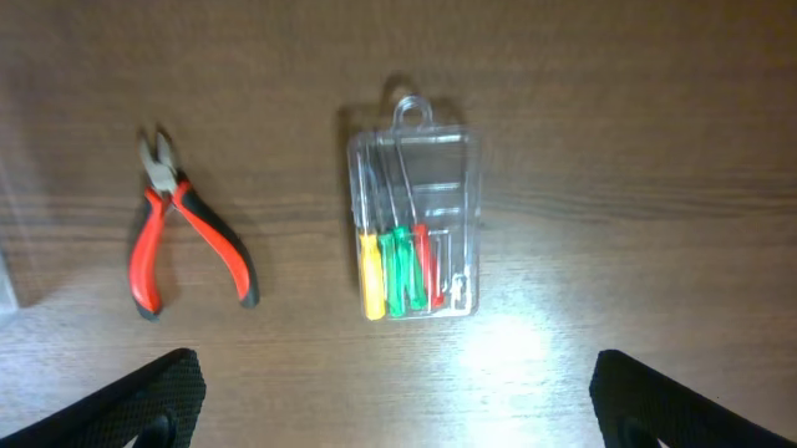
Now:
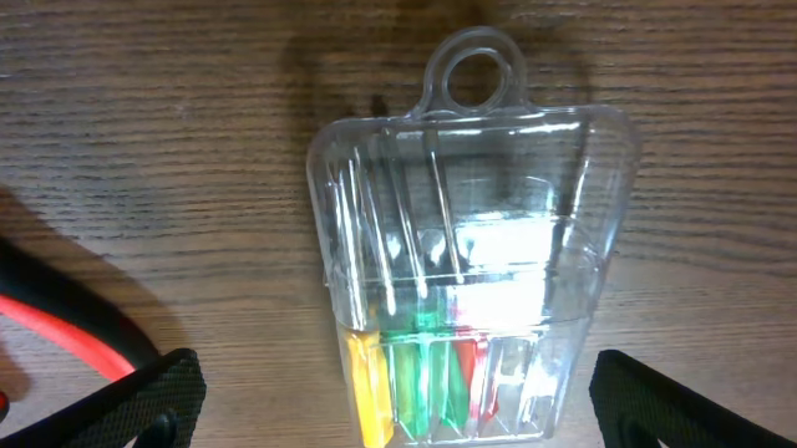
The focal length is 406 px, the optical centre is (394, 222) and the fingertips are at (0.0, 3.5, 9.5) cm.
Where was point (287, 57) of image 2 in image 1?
[338, 113]
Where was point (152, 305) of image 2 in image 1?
[258, 237]
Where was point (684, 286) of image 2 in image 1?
[536, 228]
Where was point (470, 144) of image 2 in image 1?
[415, 147]
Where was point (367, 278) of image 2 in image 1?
[370, 199]
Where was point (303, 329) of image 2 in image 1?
[335, 253]
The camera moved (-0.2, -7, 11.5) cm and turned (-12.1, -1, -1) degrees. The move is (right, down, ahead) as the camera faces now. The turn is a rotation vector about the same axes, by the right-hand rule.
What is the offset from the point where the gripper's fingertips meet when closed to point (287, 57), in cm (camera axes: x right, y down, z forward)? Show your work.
In image 1: (338, 113)
Lens distortion: small
Corrected for the turn = (338, 113) rotated by (12.1, 1, 1) degrees = (344, 13)
Disparity in x = 344 - 287 = 57 px
Pixels from centre = 344 - 394 = -50 px
Depth = (focal length * move right - pixels from centre * move ahead) / disparity = (406 * (-0.2) - (-50) * 11.5) / 57 = (-81.2 - (-575)) / 57 = 493.8 / 57 = 8.7 cm
Right of the camera = (x - centre x) * depth / focal length = (287 - 394) * 8.7 / 406 = -2.3 cm
Down from the camera = (y - centre y) * depth / focal length = (57 - 222) * 8.7 / 406 = -3.5 cm
Offset = (right, down, depth) - fingertips = (-2.3, -3.5, 8.7) - (0.0, 3.5, 9.5) = (-2.3, -7.0, -0.8) cm
If I closed now, would that point be between the fingertips? no
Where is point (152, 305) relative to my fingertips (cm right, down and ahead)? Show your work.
In image 1: (258, 237)
Lens distortion: small
Corrected for the turn = (258, 237) rotated by (12.1, 1, 1) degrees = (264, 148)
Disparity in y = 148 - 305 = -157 px
Pixels from centre = 148 - 222 = -74 px
Depth = (focal length * move down - pixels from centre * move ahead) / disparity = (406 * (-7) - (-74) * 11.5) / (-157) = (-2842 - (-851)) / (-157) = -1991 / (-157) = 12.7 cm
Right of the camera = (x - centre x) * depth / focal length = (152 - 394) * 12.7 / 406 = -7.6 cm
Down from the camera = (y - centre y) * depth / focal length = (305 - 222) * 12.7 / 406 = 2.6 cm
Offset = (right, down, depth) - fingertips = (-7.6, 2.6, 12.7) - (0.0, 3.5, 9.5) = (-7.6, -0.9, 3.2) cm
If I closed now, would that point be between the fingertips? no
